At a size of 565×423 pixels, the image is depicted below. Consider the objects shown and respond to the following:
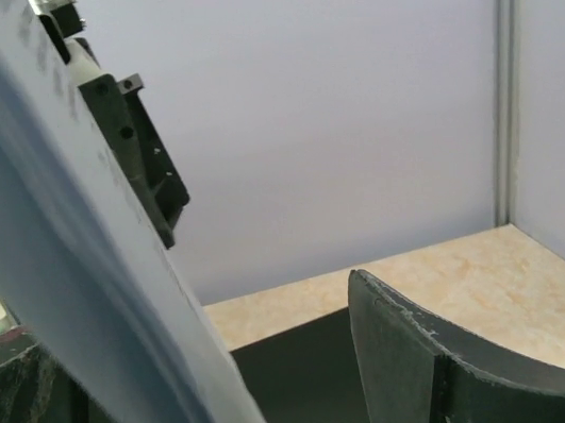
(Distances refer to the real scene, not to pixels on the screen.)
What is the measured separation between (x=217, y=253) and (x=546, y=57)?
67.9 centimetres

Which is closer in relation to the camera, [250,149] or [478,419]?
[478,419]

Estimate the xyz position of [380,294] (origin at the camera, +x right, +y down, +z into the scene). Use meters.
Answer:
(0.025, 0.021, 0.119)

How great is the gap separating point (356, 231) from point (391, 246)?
0.090m

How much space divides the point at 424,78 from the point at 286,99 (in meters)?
0.258

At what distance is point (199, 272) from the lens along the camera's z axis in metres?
0.935

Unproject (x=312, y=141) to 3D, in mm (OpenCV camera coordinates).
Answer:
(54, -130, 868)

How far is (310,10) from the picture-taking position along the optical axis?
77.2 centimetres

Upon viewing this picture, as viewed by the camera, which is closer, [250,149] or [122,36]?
[122,36]

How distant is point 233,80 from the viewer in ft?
2.600

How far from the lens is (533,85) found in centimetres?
83.9

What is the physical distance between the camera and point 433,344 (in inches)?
3.50

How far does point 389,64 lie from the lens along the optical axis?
83.7cm

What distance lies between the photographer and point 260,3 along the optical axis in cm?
75.2

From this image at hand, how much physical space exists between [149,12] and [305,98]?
0.300 meters

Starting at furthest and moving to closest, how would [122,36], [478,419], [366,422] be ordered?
[122,36]
[366,422]
[478,419]

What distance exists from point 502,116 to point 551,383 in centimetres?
95.1

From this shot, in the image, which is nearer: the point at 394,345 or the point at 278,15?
the point at 394,345

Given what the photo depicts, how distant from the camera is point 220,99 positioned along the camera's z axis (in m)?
0.802

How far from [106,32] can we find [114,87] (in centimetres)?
52.1

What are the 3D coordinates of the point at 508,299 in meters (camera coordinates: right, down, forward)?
(0.372, 0.146, 0.783)

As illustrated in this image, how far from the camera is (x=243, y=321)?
2.807ft

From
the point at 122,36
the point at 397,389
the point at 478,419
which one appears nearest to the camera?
the point at 478,419
